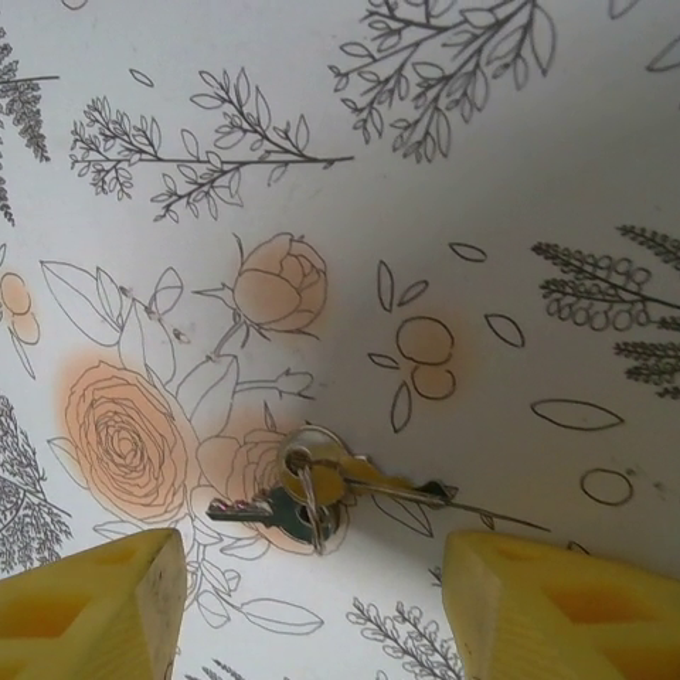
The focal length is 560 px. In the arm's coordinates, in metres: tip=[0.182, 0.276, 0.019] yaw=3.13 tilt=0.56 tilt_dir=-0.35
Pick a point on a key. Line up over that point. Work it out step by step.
Key: pixel (272, 509)
Where the gripper would land: (339, 525)
Gap right in the picture ≈ -0.015 m
Gap up in the picture ≈ -0.001 m
Picture right, in the arm's axes = (cos(yaw), sin(yaw)) = (cos(3.13), sin(3.13)) = (-1.000, 0.012)
Picture up, in the arm's axes = (-sin(yaw), cos(yaw)) = (-0.012, -1.000)
Move = gap right · picture right + gap up · picture up = -0.015 · (-1.000, 0.012) + (-0.001) · (-0.012, -1.000) = (0.015, 0.001) m
Goal = tip + move = (0.182, 0.276) + (0.015, 0.001) = (0.197, 0.277) m
Distance to move = √(0.015² + 0.001²) = 0.015 m
Lined up before the move (within 0.02 m)? 0.015 < 0.02, so yes
